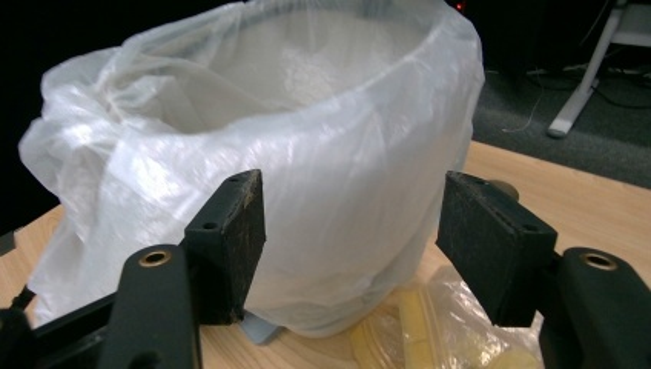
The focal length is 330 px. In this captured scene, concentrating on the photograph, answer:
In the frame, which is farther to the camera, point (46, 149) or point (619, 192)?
point (619, 192)

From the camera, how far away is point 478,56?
18.9 centimetres

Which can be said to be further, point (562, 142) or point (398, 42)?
point (562, 142)

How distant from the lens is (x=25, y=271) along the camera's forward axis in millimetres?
443

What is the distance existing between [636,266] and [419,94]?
32.0 centimetres

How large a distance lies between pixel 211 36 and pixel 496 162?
37.4cm

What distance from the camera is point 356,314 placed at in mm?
301

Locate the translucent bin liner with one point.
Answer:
(294, 185)

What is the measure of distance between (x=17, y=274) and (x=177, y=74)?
16.03 inches

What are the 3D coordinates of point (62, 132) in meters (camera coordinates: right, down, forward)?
(-0.121, -0.024, 0.152)

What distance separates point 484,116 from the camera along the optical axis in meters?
1.507

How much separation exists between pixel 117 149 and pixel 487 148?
449 millimetres

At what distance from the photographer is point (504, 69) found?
1.616 metres

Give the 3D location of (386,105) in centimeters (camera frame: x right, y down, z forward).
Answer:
(2.8, -3.5, 15.0)

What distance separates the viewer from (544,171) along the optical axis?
0.416m

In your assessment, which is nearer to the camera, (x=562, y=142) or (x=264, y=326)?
(x=264, y=326)

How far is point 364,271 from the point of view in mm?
193

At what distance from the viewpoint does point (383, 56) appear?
0.860ft
